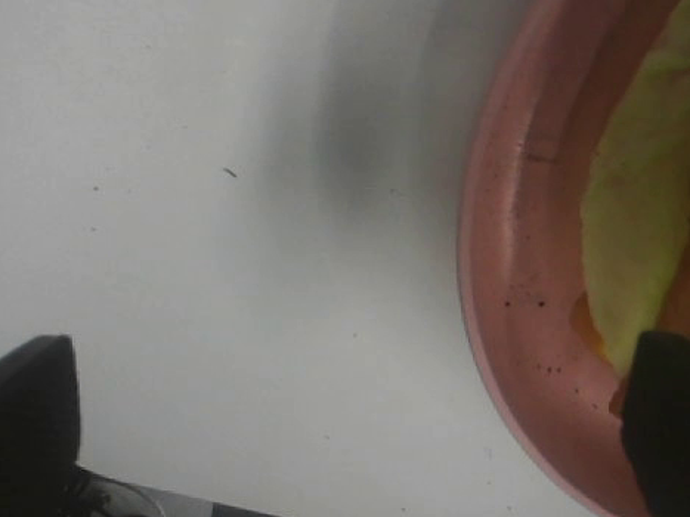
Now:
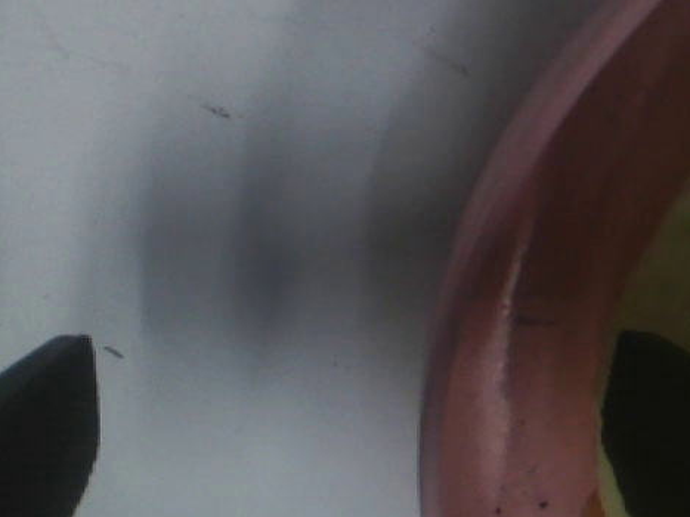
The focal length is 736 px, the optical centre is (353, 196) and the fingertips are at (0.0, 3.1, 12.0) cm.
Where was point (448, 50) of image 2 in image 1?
out of view
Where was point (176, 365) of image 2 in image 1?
[275, 186]
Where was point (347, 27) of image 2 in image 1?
out of view
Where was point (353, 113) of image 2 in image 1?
out of view
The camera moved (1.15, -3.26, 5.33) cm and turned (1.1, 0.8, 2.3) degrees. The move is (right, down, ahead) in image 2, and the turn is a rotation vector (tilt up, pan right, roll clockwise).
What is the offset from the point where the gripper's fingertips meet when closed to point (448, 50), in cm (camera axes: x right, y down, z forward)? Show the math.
Same point in image 1: out of view, so can't triangulate
Depth ≈ 13.4 cm
Right of the camera = (x − centre x) × depth ÷ focal length = (448 − 353) × 13.4 ÷ 736 = 1.7 cm
Down from the camera = (y − centre y) × depth ÷ focal length = (50 − 196) × 13.4 ÷ 736 = -2.7 cm
From the fingertips = (right, down, depth) − fingertips = (1.7, -2.7, 13.4) − (0.0, 3.1, 12.0) = (1.7, -5.8, 1.4) cm
Would closing now pinch that exact spot? no
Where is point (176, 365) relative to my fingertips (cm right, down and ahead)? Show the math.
Same point in image 1: (275, 186)
Lens distortion: small
Corrected for the turn = (275, 186) rotated by (-1.1, -0.8, -2.3) degrees = (265, 203)
Shift in y = 203 − 365 = -162 px
Pixels from centre = 203 − 196 = 7 px
Depth = (focal length × move down − pixels from centre × move ahead) ÷ shift = (736 × (-3.26) − 7 × 5.33) ÷ (-162) = (-2399.36 − 37.31) ÷ (-162) = -2436.67 ÷ (-162) = 15.0 cm
Right of the camera = (x − centre x) × depth ÷ focal length = (176 − 353) × 15.0 ÷ 736 = -3.6 cm
Down from the camera = (y − centre y) × depth ÷ focal length = (365 − 196) × 15.0 ÷ 736 = 3.4 cm
From the fingertips = (right, down, depth) − fingertips = (-3.6, 3.4, 15.0) − (0.0, 3.1, 12.0) = (-3.6, 0.3, 3.0) cm
Would closing now pinch that exact spot? no
